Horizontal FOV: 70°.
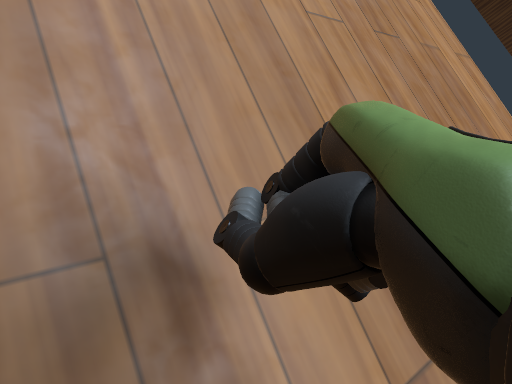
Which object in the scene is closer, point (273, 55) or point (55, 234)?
point (55, 234)

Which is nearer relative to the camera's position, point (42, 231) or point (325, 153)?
point (325, 153)

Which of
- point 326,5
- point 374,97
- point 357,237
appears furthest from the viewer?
point 326,5

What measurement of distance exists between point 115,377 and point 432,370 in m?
0.24

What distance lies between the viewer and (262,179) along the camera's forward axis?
281mm

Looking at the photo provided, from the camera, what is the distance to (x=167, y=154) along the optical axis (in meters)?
0.24

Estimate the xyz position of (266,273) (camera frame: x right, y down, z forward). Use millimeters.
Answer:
(3, 25, 112)

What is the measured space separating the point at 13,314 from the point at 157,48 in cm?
21.1

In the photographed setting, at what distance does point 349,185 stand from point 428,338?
1.51 inches

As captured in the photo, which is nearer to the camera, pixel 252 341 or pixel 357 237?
pixel 357 237

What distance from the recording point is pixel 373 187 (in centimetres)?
9.0

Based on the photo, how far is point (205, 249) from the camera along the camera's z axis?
22.6 centimetres

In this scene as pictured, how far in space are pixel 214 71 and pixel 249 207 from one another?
7.37 inches

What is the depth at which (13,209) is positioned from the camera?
178mm

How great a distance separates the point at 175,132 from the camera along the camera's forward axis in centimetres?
25.6

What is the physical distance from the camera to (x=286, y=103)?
0.35m

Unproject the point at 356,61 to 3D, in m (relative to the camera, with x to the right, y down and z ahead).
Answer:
(0.133, -0.172, 0.478)

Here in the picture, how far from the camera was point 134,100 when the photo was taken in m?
0.25

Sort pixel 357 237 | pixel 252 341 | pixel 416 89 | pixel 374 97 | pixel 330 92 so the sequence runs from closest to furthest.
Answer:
1. pixel 357 237
2. pixel 252 341
3. pixel 330 92
4. pixel 374 97
5. pixel 416 89

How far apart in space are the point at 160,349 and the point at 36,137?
133mm

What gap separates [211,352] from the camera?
0.20 meters

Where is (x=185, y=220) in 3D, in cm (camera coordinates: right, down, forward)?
(-4.4, 1.8, 22.8)

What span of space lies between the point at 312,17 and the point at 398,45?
20.9 centimetres
